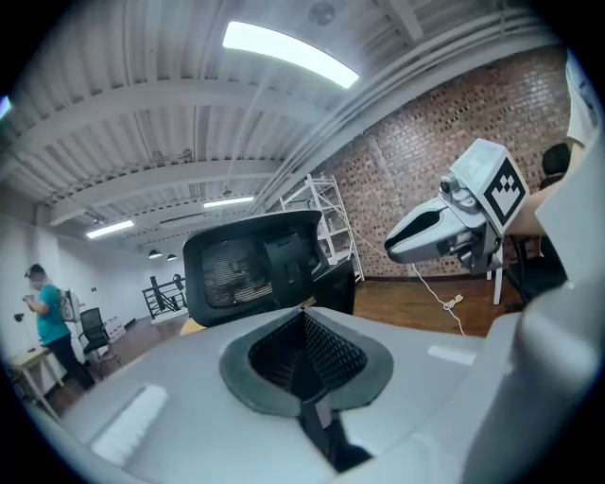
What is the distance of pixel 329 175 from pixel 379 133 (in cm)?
119.7

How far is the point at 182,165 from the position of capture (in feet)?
6.479

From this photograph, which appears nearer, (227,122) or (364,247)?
(227,122)

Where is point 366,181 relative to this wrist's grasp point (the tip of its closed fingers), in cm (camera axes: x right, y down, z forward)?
(102.1, -99.8, 201.9)

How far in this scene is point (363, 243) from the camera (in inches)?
97.69

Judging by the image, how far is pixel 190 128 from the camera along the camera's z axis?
140.0cm

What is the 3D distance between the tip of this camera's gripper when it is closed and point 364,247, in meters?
2.621

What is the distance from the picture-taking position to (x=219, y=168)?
2.423m

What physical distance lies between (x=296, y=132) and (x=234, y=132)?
114.1 cm

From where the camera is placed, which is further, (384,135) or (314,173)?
(314,173)

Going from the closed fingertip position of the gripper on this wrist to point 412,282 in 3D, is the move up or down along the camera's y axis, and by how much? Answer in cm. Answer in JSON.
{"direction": "down", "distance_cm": 61.9}

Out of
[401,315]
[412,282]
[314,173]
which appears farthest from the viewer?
[314,173]

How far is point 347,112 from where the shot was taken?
1.601 meters

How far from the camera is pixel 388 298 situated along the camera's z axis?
1761mm

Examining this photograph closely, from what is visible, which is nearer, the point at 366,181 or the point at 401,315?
the point at 401,315

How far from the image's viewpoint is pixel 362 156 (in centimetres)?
203.4

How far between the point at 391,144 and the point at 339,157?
0.963m

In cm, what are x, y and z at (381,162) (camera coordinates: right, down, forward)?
(117.4, -116.8, 183.5)

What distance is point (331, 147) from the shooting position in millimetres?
2424

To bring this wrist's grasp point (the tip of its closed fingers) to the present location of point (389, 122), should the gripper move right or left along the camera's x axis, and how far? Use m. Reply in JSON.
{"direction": "right", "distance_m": 1.233}

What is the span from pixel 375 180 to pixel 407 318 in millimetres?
1951

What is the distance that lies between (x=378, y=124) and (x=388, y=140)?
1.007ft

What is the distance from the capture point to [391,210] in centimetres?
193.5

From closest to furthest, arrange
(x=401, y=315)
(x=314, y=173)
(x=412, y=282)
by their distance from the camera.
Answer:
(x=401, y=315)
(x=412, y=282)
(x=314, y=173)

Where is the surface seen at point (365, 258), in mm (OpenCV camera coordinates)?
(1157, 355, 2525)

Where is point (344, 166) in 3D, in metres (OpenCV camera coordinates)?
(0.740, -1.311, 2.349)

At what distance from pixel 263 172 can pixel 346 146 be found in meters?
1.844
